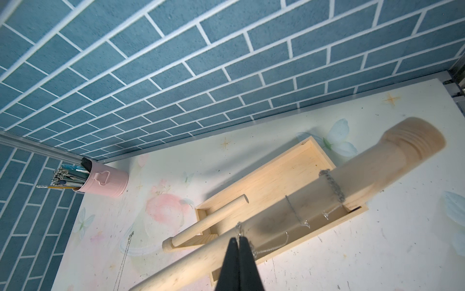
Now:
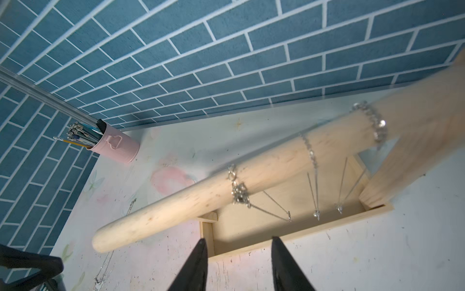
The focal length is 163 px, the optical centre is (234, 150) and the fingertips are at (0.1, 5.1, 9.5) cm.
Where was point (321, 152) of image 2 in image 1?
[304, 213]
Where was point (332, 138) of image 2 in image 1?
[309, 202]
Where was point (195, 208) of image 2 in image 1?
[214, 265]
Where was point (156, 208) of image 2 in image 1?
[180, 269]
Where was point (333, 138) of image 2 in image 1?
[310, 203]
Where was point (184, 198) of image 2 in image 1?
[203, 259]
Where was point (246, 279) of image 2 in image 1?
out of view
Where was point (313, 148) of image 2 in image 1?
[298, 211]
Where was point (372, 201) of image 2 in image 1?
[351, 205]
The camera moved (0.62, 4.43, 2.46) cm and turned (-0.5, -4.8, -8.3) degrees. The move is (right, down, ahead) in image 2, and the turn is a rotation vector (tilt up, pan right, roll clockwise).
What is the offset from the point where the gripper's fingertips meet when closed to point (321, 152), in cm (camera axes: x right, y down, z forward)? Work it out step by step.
Same point in image 1: (304, 213)
Lens distortion: small, but non-square pixels can throw off triangulation
Estimated depth ≈ 8.1 cm
Right of the camera = (x − centre x) × depth / focal length = (321 − 234) × 8.1 / 163 = 4.3 cm
Down from the camera = (y − centre y) × depth / focal length = (152 − 150) × 8.1 / 163 = 0.1 cm
Offset = (right, down, depth) − fingertips = (4.3, 0.1, 8.1) − (0.1, 5.1, 9.5) = (4.2, -5.0, -1.4) cm
Would the fingertips close on that exact spot? no
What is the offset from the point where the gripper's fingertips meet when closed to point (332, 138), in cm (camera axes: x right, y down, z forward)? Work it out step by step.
Same point in image 1: (309, 202)
Lens distortion: small
Corrected for the turn = (309, 202) rotated by (0.5, 4.8, 8.3) degrees = (317, 214)
Shift in y = 214 − 138 = 76 px
Pixels from centre = 214 − 150 = 64 px
Depth = (focal length × move down − pixels from centre × move ahead) / shift = (163 × 4.43 − 64 × 2.46) / 76 = (722.09 − 157.44) / 76 = 564.65 / 76 = 7.4 cm
Right of the camera = (x − centre x) × depth / focal length = (332 − 234) × 7.4 / 163 = 4.4 cm
Down from the camera = (y − centre y) × depth / focal length = (138 − 150) × 7.4 / 163 = -0.5 cm
Offset = (right, down, depth) − fingertips = (4.4, -0.5, 7.4) − (0.1, 5.1, 9.5) = (4.3, -5.6, -2.1) cm
Would the fingertips close on that exact spot? no
